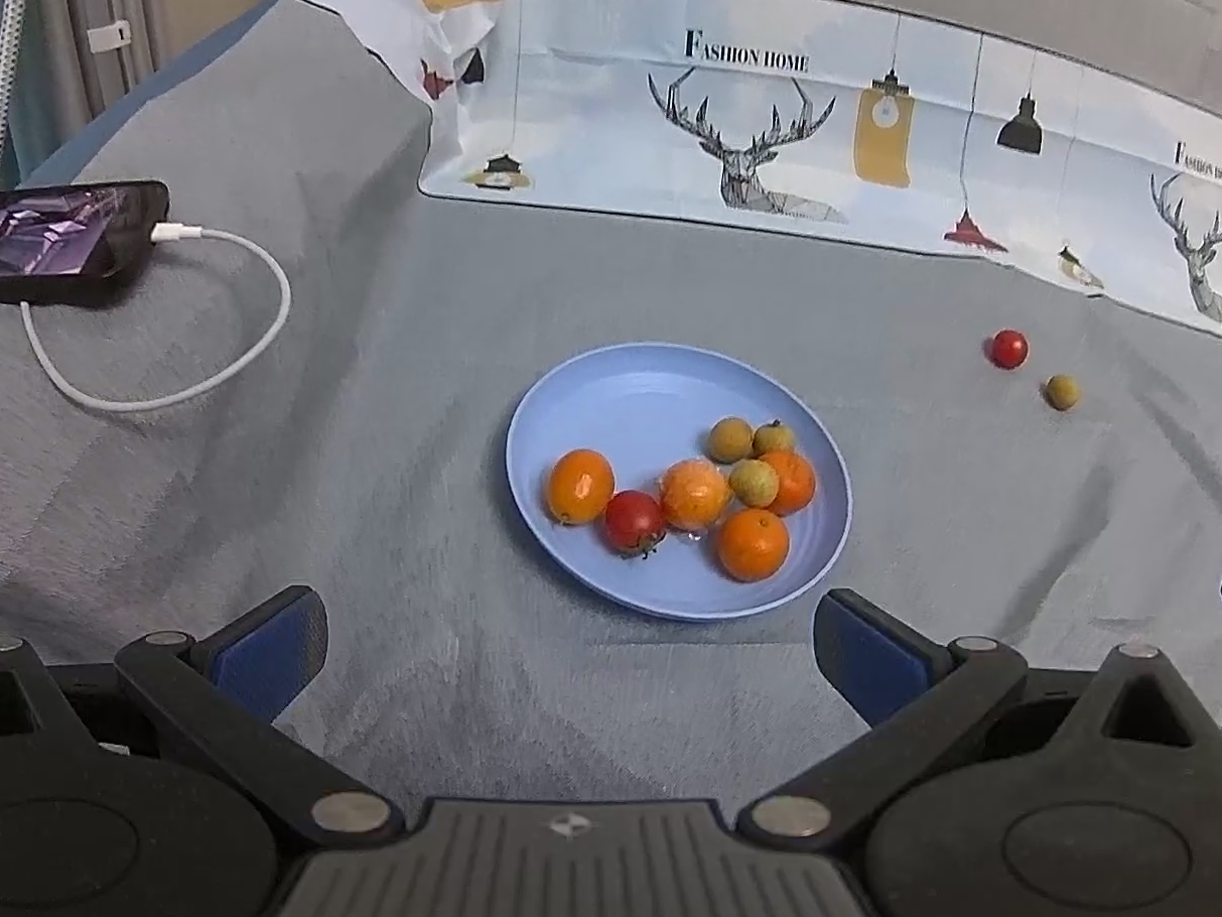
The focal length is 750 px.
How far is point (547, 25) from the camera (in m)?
0.66
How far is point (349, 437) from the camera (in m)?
0.42
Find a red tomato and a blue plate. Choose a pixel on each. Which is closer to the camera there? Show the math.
Red tomato: pixel (634, 520), depth ≈ 37.6 cm
Blue plate: pixel (645, 406), depth ≈ 45.6 cm
Comparison: 37.6 < 45.6
Closer to the camera: red tomato
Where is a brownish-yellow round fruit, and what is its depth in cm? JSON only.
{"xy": [728, 442], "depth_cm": 42.9}
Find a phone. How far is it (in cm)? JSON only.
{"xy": [40, 242], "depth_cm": 25.6}
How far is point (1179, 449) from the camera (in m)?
0.48
